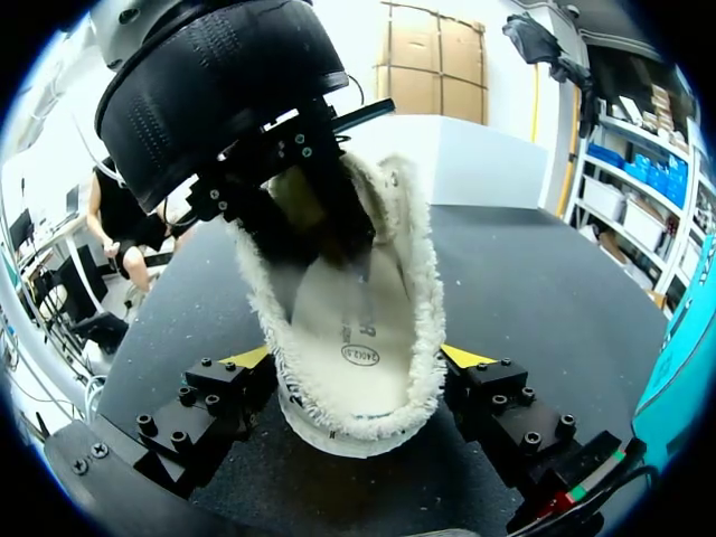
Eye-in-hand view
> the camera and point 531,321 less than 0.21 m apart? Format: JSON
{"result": true}
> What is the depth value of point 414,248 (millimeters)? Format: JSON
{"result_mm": 100}
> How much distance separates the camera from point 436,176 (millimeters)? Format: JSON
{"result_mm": 329}
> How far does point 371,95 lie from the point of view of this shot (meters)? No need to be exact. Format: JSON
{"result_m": 1.19}
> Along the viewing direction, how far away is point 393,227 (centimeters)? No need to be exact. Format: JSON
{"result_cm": 12}
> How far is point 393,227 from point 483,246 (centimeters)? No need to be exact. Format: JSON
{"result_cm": 17}
